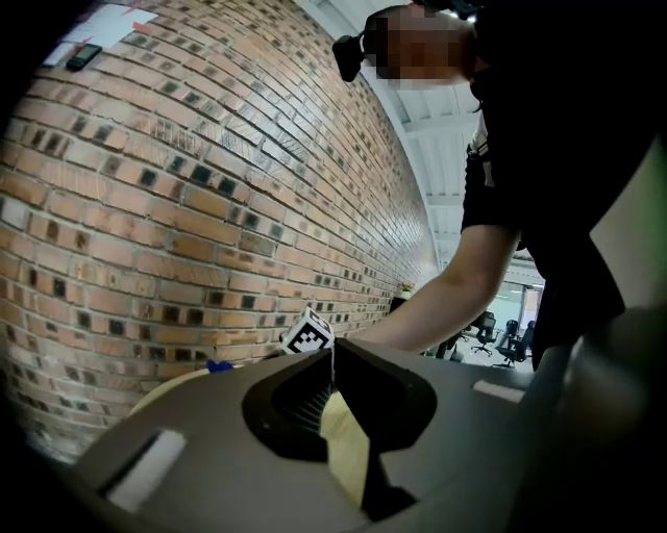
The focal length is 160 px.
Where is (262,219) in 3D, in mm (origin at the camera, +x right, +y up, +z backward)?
(-222, 140, -454)

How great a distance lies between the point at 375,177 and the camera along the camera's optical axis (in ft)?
3.10

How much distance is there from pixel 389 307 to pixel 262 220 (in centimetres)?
144.5

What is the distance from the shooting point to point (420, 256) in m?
2.39

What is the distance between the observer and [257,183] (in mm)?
420

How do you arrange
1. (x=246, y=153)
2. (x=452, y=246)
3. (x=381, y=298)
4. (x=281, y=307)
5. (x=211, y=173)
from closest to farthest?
(x=211, y=173) < (x=246, y=153) < (x=281, y=307) < (x=381, y=298) < (x=452, y=246)

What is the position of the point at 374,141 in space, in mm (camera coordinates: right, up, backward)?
(279, 842, -892)

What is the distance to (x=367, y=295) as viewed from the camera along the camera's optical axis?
3.545 feet

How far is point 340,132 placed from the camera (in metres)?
0.64

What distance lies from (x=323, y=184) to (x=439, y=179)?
8.335 ft

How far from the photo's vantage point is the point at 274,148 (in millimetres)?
433

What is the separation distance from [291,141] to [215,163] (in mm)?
284

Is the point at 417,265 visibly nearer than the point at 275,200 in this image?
No

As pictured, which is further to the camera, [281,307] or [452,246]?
[452,246]

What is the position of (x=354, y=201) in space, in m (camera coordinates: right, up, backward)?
(0.114, 0.339, -0.809)

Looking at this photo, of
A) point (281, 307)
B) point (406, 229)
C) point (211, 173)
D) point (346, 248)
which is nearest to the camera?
point (211, 173)

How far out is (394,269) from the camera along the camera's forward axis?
1442mm

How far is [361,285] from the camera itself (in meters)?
0.99

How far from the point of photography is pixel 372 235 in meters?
1.01

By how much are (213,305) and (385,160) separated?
52.52 inches

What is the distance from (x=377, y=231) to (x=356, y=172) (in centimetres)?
42.9

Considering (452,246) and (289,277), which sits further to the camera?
(452,246)

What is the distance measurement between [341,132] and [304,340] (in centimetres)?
88.4
